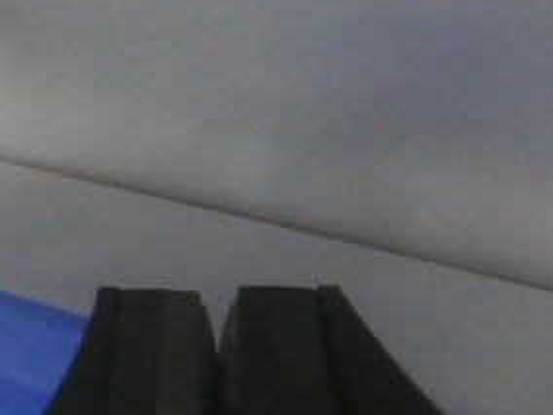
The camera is 0.27 metres above the shelf.
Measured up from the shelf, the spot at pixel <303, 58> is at 0.11 metres.
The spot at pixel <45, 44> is 0.09 metres above the shelf.
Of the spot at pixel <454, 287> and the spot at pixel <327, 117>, the spot at pixel <454, 287> is lower.
